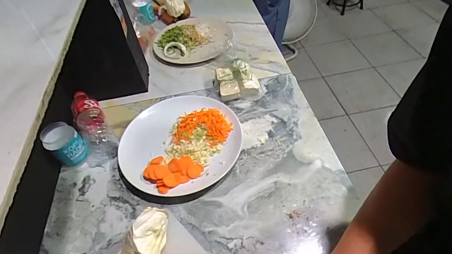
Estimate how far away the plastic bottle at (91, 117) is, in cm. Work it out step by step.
Opposite edges: (76, 92), (101, 142)
Real size ≈ 13.1 cm
Size in the image = √((101 − 76)² + (142 − 92)²) = 56 px
Focal length ≈ 270 px
Depth = focal length × real size / size in the image = 270 × 13.1 / 56 = 63.2 cm
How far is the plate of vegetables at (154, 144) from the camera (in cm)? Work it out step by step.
Opposite edges: (118, 146), (241, 146)
Real size ≈ 27.2 cm
Size in the image = 241 − 118 = 123 px
Depth = focal length × real size / size in the image = 270 × 27.2 / 123 = 59.7 cm
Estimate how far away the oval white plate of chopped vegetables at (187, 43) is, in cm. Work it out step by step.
Opposite edges: (154, 53), (232, 30)
Real size ≈ 25.2 cm
Size in the image = √((232 − 154)² + (53 − 30)²) = 81 px
Depth = focal length × real size / size in the image = 270 × 25.2 / 81 = 84.0 cm
